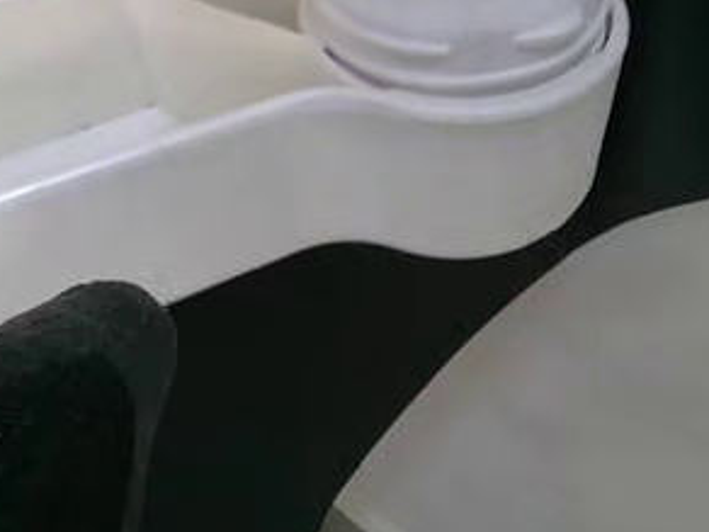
Q1. Is the round socket at <472, 83> located more distant from the camera compared to the point at <110, 375>?
A1. Yes.

Q2. what is distance of the point at <489, 71> to the camera
A2. 7.1 in.

Q3. How far is the point at <3, 334> from me, looking through this camera?
A3. 3.3 in.

Q4. Tell me how far into the scene the point at <6, 472> sits, measured from the camera.
A4. 2.8 in.

Q5. Please report the distance between the lens and the point at <40, 436>.
A5. 2.9 in.

Q6. Not the pixel distance, the real one: how far is the point at <122, 387> from the round socket at <472, 83>?
A6. 4.5 in.

